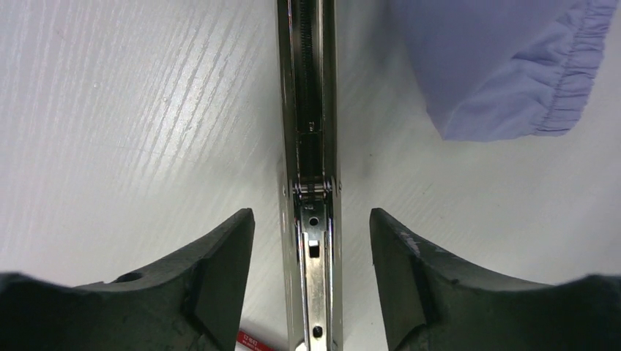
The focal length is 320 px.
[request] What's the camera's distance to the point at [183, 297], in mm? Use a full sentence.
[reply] The range from the camera to the point at [183, 297] is 68 millimetres.
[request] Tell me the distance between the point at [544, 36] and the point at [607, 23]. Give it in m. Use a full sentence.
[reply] Measured point to point, the point at [544, 36] and the point at [607, 23] are 0.028 metres apart.
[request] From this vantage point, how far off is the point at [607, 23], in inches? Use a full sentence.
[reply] The camera is separated from the point at [607, 23] by 5.3 inches.
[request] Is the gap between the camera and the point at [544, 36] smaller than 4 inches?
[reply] No
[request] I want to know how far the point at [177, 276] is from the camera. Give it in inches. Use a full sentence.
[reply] The point at [177, 276] has a depth from the camera of 2.9 inches.
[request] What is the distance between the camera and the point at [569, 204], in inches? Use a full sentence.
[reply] The depth of the point at [569, 204] is 7.2 inches.
